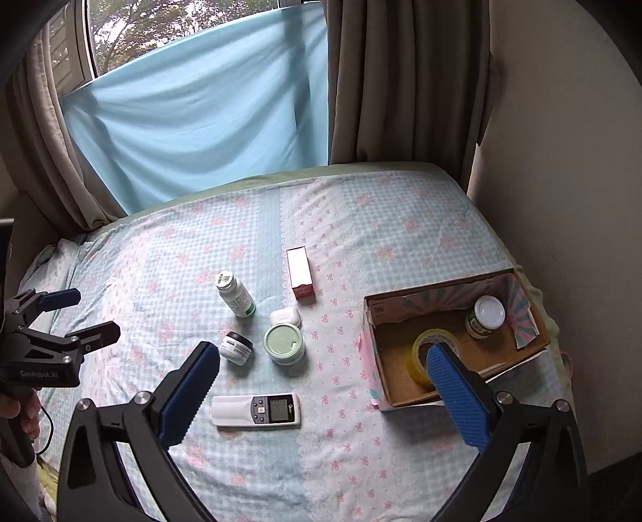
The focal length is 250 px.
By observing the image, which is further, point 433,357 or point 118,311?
point 118,311

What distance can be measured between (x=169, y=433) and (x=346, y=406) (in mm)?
363

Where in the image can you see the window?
(168, 36)

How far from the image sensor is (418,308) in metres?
0.412

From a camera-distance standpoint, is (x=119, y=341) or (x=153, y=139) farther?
(x=153, y=139)

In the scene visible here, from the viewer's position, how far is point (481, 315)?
371mm

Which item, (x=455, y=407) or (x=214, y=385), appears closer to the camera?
(x=455, y=407)

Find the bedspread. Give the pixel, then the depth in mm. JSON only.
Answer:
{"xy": [401, 224], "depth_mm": 594}

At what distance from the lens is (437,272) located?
0.501 metres

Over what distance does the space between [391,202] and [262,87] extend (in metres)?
0.660

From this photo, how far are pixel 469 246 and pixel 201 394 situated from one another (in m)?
0.629

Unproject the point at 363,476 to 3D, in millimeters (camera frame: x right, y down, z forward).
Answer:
(66, 316, 283)

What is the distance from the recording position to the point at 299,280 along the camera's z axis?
483mm

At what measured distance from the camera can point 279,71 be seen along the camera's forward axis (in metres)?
0.673

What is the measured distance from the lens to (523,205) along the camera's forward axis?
0.573 metres

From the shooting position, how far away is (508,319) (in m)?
0.392

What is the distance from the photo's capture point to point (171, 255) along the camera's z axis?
1.982ft

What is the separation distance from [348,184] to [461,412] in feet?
2.337

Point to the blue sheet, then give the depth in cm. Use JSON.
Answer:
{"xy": [200, 120], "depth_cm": 76.2}

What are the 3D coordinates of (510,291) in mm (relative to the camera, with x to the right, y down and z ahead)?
(376, 35, 384)
